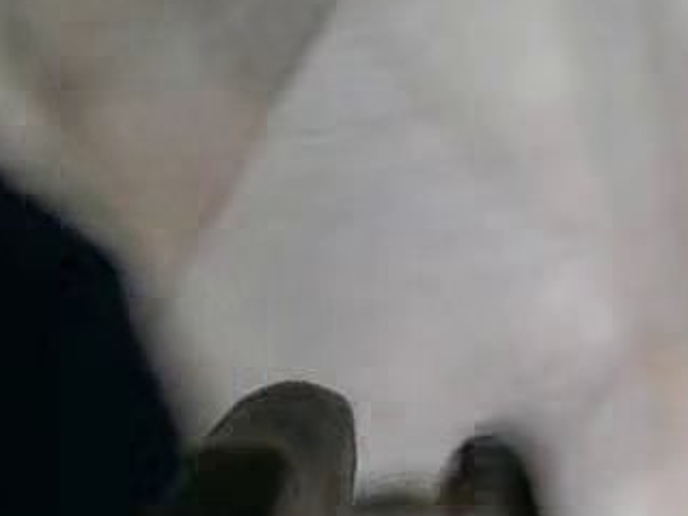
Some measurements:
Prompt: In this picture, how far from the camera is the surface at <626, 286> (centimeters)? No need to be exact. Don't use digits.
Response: Fifty-nine centimetres

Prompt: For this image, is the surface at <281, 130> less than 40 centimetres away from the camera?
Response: No

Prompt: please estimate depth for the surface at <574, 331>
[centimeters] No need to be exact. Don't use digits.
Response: Sixty centimetres

